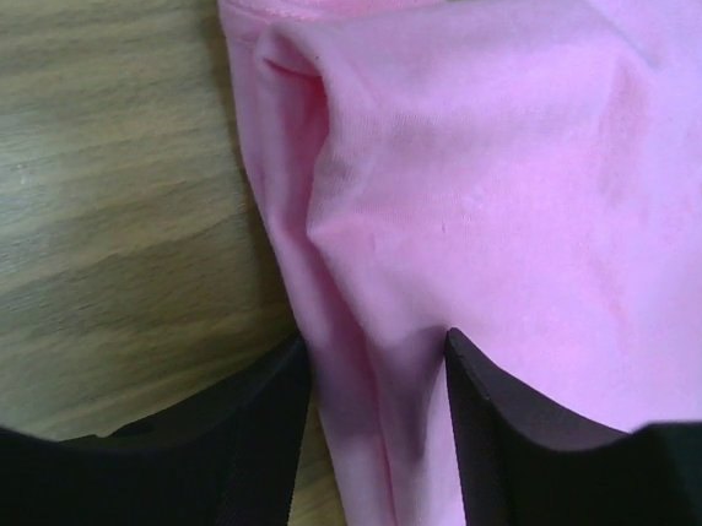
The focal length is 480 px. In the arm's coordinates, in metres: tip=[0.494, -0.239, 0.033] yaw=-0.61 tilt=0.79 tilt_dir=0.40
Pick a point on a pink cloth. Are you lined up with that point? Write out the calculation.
Pink cloth: at (541, 171)
Spot straight below the gripper: (375, 338)
Gap right in the picture ~ 0.051 m
Gap up in the picture ~ 0.051 m
Picture right, in the arm's axes = (cos(yaw), sin(yaw)) = (cos(-0.61), sin(-0.61)) = (0.820, -0.573)
Picture up, in the arm's axes = (-sin(yaw), cos(yaw)) = (0.573, 0.820)
Move = gap right * picture right + gap up * picture up = 0.051 * (0.820, -0.573) + 0.051 * (0.573, 0.820) = (0.071, 0.013) m
Goal = tip + move = (0.494, -0.239) + (0.071, 0.013) = (0.565, -0.226) m
Distance to move = sqrt(0.071**2 + 0.013**2) = 0.072 m
Lined up (within 0.02 m)? 0.072 >= 0.02, so no
